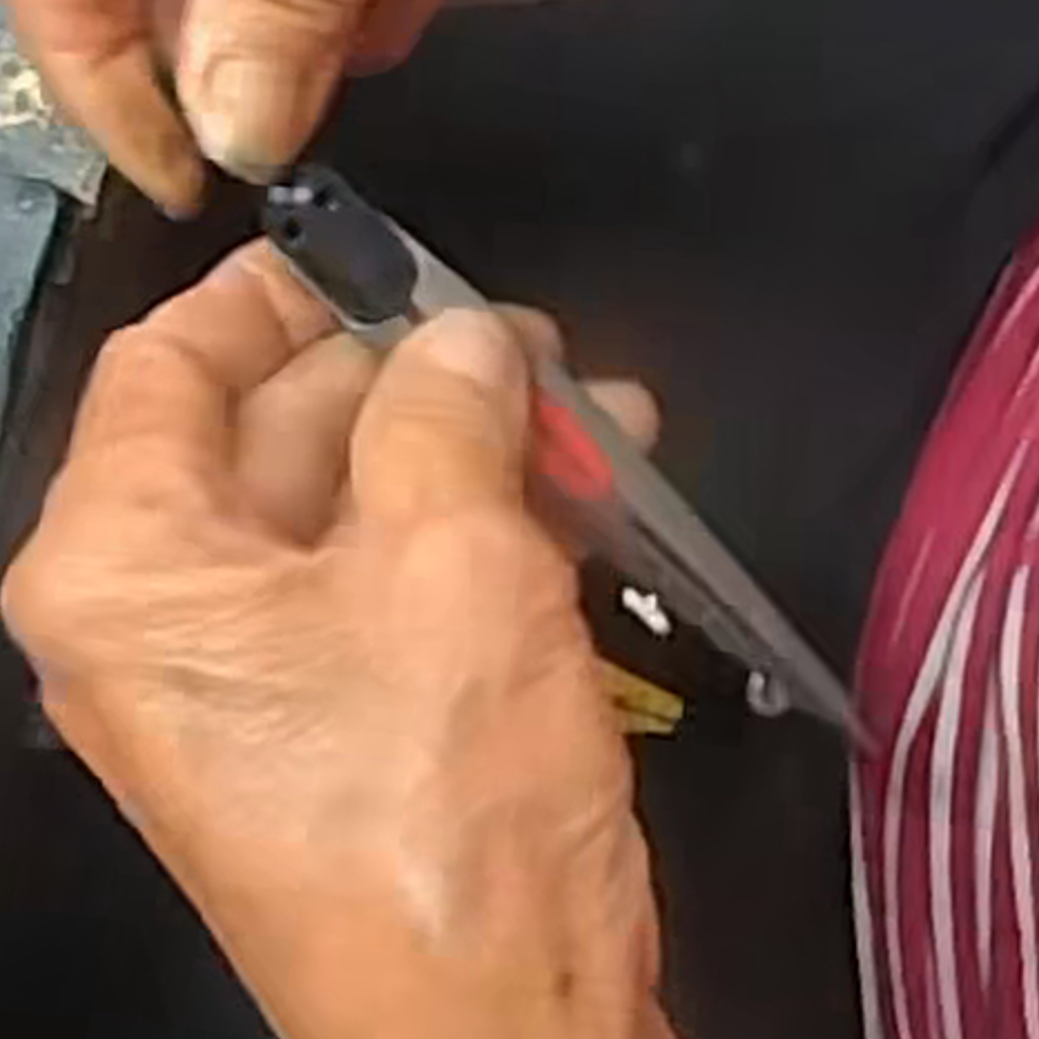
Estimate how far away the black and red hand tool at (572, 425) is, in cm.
23.7
